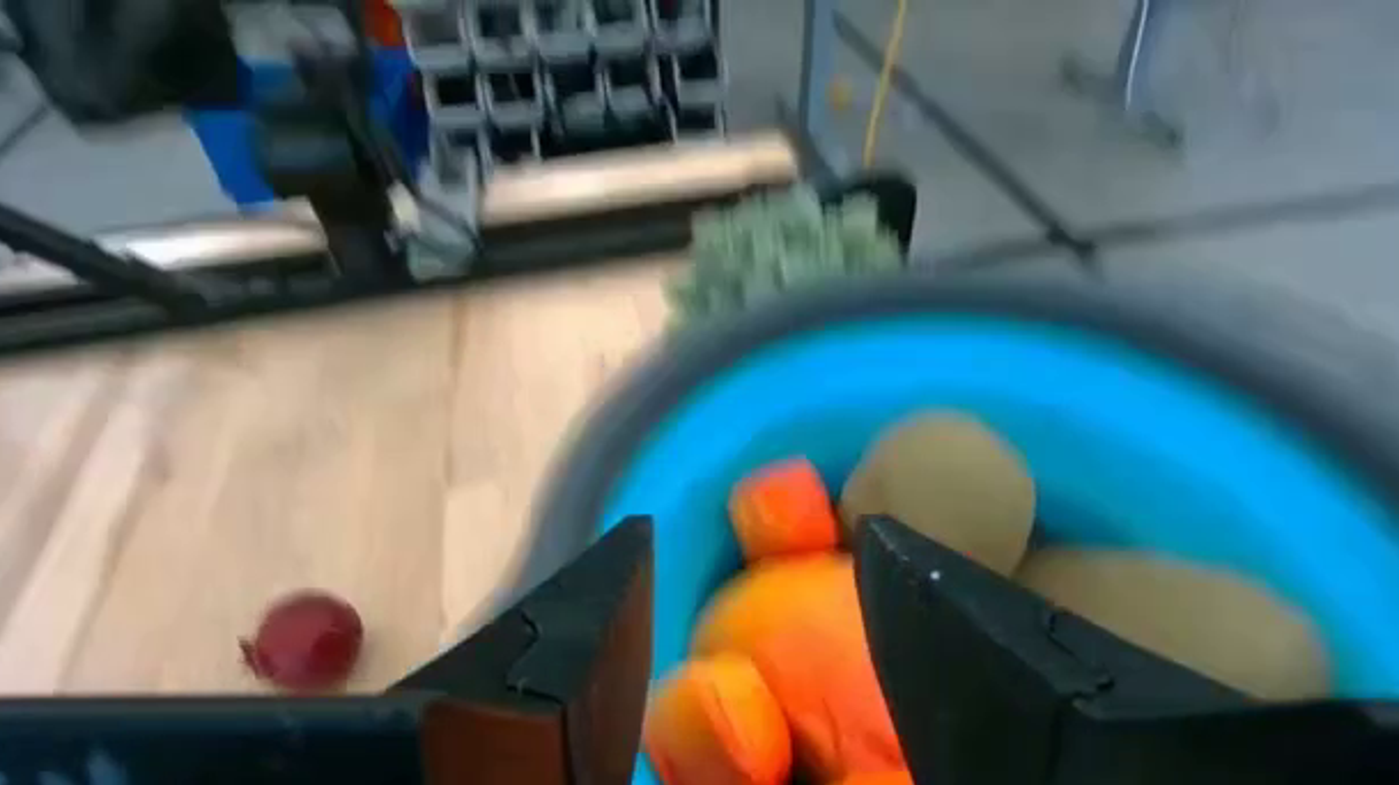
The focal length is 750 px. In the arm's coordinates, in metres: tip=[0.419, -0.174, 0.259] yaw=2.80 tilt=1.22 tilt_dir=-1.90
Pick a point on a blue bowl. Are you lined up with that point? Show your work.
Blue bowl: pixel (1211, 457)
Spot straight below the gripper: (745, 738)
Gap right in the picture: about 0.126 m
Gap up in the picture: about 0.069 m
Picture right, in the arm's axes = (cos(yaw), sin(yaw)) = (cos(2.80), sin(2.80)) = (-0.942, 0.335)
Picture up, in the arm's axes = (-sin(yaw), cos(yaw)) = (-0.335, -0.942)
Move = gap right * picture right + gap up * picture up = 0.126 * (-0.942, 0.335) + 0.069 * (-0.335, -0.942) = (-0.142, -0.023) m
New position = tip + move = (0.419, -0.174) + (-0.142, -0.023) = (0.277, -0.197) m
Length of the move = sqrt((-0.142)^2 + (-0.023)^2) = 0.144 m
Lined up (within 0.02 m)? 0.144 >= 0.02, so no
